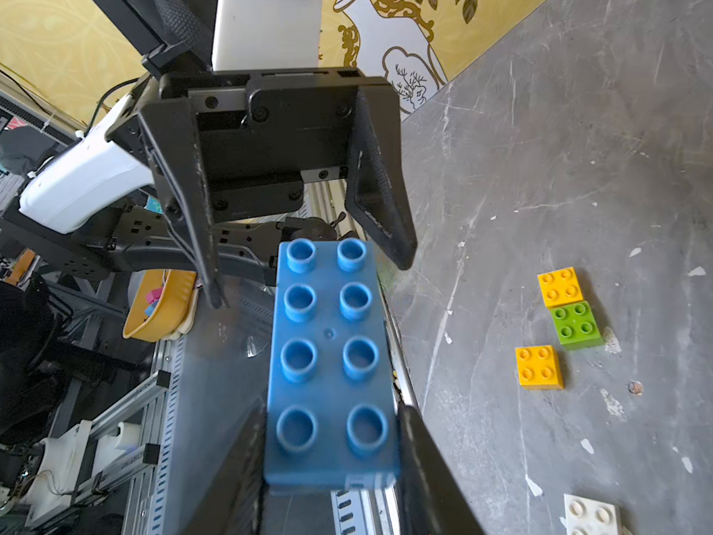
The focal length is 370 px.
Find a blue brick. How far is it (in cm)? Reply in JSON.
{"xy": [329, 351], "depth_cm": 9.6}
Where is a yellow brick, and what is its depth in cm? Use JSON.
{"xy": [560, 286], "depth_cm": 35.2}
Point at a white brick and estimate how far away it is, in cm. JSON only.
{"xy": [592, 517], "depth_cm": 26.8}
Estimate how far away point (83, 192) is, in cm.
34.8
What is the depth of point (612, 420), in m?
0.299
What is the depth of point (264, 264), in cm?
42.1
